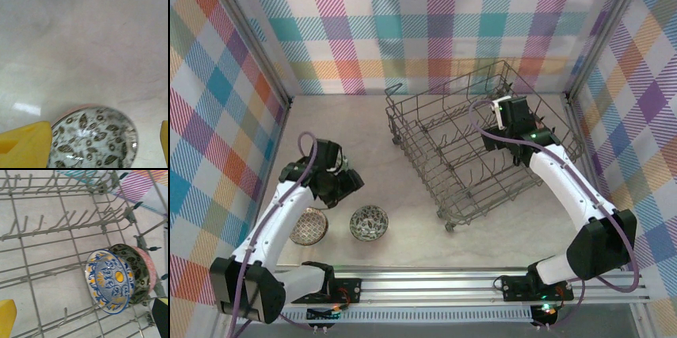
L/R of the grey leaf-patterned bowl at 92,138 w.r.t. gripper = Left
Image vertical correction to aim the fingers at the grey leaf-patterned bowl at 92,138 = Down
